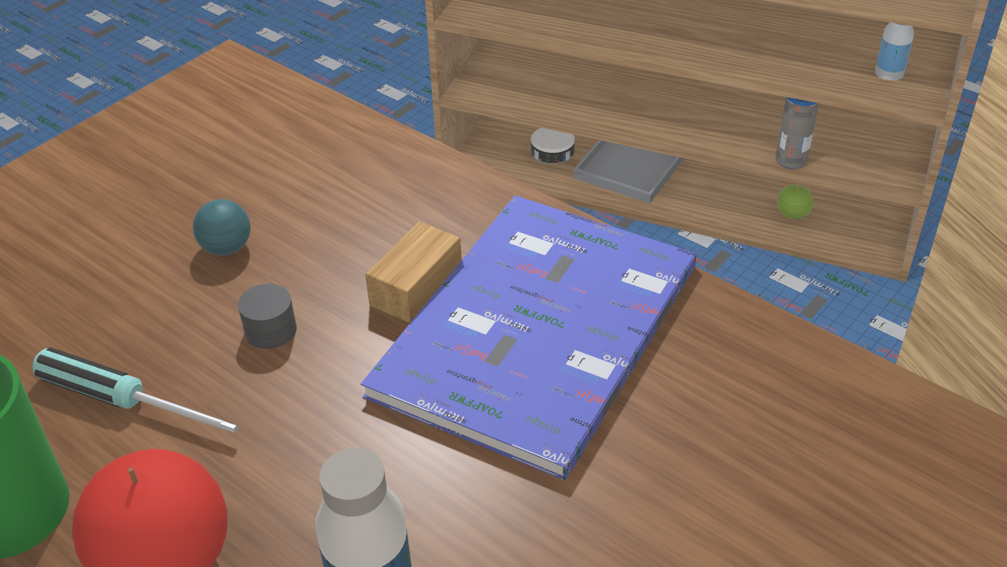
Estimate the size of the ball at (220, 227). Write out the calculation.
Real size ≈ 3.9 cm
Edge pixels: (193, 227), (250, 227)
Size in pixels = 250 - 193 = 57 px
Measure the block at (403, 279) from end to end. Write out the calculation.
Real size ≈ 6.9 cm
Edge pixels: (379, 309), (443, 231)
Size in pixels = sqrt((443 - 379)^2 + (309 - 231)^2) = 101 px
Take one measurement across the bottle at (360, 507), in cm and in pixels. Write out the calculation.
Real size ≈ 3.9 cm
Edge pixels: (319, 507), (402, 507)
Size in pixels = 402 - 319 = 83 px
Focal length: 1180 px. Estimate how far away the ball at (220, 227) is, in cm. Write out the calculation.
Depth = focal length * real size / size in pixels = 1180 * 3.9 / 57 = 80.7 cm
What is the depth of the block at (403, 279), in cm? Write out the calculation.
Depth = focal length * real size / size in pixels = 1180 * 6.9 / 101 = 80.6 cm
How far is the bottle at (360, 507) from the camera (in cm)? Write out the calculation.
Depth = focal length * real size / size in pixels = 1180 * 3.9 / 83 = 55.4 cm
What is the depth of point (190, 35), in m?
2.643
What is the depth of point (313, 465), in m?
0.701
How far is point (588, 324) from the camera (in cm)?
76.4
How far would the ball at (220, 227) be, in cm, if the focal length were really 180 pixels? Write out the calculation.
Depth = focal length * real size / size in pixels = 180 * 3.9 / 57 = 12.3 cm
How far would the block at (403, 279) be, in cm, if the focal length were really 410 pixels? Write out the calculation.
Depth = focal length * real size / size in pixels = 410 * 6.9 / 101 = 28.0 cm
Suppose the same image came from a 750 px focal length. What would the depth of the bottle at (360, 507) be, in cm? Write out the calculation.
Depth = focal length * real size / size in pixels = 750 * 3.9 / 83 = 35.2 cm
